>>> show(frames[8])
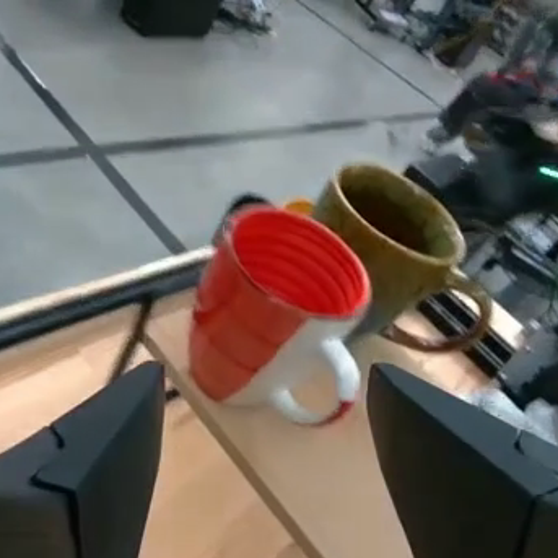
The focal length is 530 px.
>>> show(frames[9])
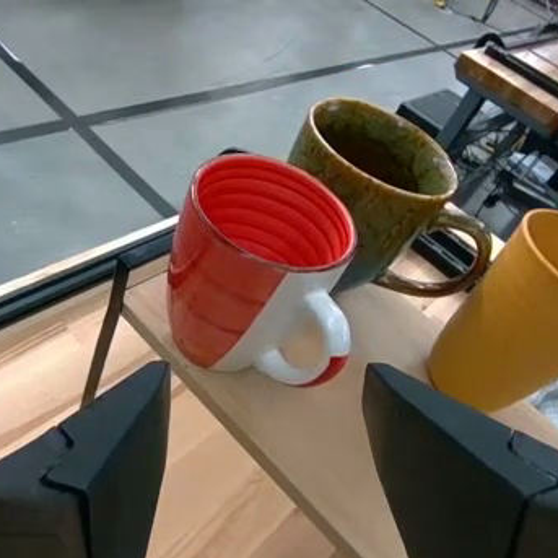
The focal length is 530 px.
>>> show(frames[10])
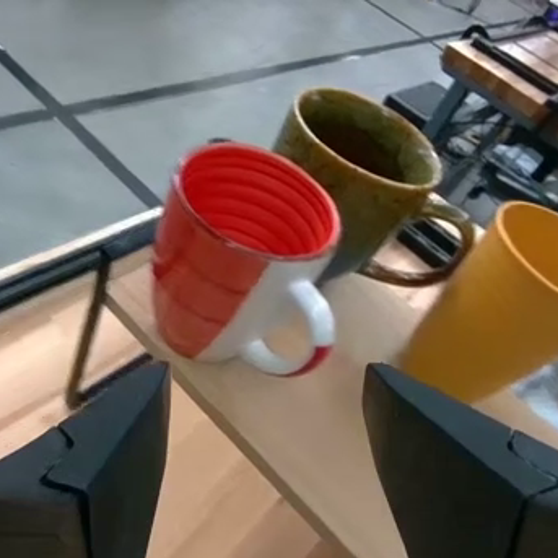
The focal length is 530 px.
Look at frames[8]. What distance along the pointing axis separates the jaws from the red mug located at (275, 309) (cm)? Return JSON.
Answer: {"estimate_cm": 14.2}
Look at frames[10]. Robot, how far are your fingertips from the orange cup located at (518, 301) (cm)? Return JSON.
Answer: {"estimate_cm": 21.9}
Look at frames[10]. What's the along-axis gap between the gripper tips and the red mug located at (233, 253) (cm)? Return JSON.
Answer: {"estimate_cm": 12.7}
